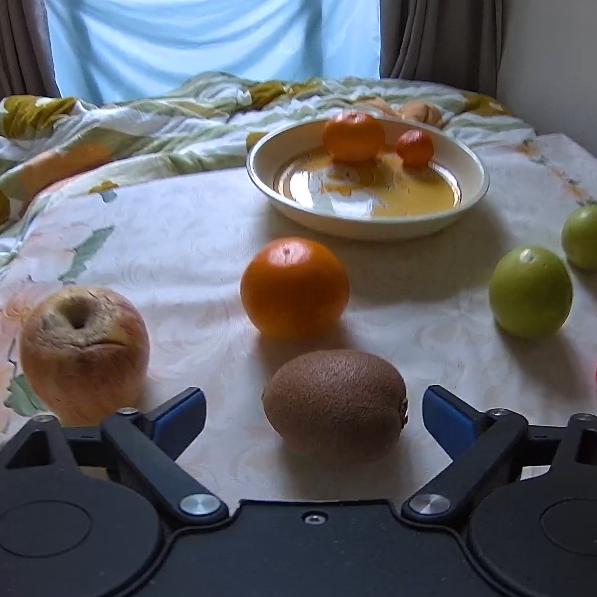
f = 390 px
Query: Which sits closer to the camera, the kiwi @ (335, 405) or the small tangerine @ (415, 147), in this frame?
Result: The kiwi.
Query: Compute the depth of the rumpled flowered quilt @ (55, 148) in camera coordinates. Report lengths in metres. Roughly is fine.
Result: 0.70 metres.
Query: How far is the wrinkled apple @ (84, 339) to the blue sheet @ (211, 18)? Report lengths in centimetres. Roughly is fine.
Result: 147 centimetres.
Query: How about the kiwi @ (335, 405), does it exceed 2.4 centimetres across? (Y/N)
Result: Y.
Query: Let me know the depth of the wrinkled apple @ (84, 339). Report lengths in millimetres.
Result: 149 millimetres.
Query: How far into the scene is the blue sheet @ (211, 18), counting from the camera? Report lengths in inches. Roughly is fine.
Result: 44 inches.
